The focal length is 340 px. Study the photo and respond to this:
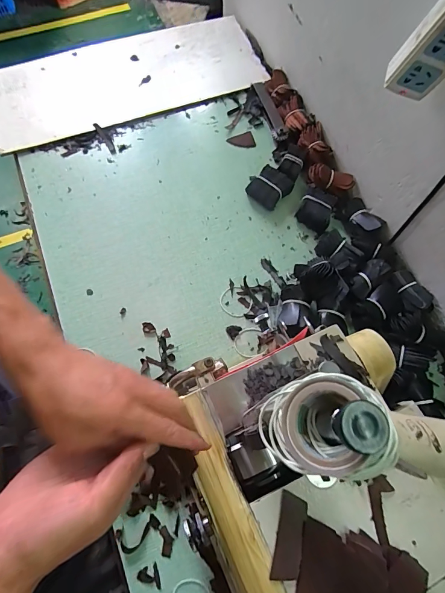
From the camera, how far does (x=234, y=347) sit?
53.0 centimetres

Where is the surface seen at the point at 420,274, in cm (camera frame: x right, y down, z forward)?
(31.1, -3.5, 53.8)

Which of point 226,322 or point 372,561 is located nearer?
point 372,561

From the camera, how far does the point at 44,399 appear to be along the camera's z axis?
258mm

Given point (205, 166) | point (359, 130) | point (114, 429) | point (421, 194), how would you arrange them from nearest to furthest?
point (114, 429)
point (421, 194)
point (359, 130)
point (205, 166)

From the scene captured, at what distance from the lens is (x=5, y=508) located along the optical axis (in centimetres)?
24.2

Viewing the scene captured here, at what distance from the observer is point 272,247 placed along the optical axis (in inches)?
23.26

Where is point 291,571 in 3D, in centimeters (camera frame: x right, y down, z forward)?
(6.2, 24.9, 31.0)

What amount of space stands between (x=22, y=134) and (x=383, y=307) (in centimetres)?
69.6

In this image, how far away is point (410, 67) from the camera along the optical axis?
36.5 centimetres

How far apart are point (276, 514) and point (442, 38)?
0.486 m

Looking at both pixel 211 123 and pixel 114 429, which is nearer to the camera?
pixel 114 429

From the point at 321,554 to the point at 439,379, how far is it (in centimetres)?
34.5

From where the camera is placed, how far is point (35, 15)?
1.835 m

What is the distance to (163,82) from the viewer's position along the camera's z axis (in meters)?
0.705

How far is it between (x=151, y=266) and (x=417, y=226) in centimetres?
41.6

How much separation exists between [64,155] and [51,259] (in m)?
0.213

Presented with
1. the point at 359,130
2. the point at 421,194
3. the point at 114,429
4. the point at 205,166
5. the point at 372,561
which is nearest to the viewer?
the point at 114,429

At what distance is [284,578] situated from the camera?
30.7 cm

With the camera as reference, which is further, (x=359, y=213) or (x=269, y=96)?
(x=269, y=96)

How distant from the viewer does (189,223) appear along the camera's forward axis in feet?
1.966

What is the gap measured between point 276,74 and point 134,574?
0.861 metres

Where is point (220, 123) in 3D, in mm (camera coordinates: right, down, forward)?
(-4, -344, 679)
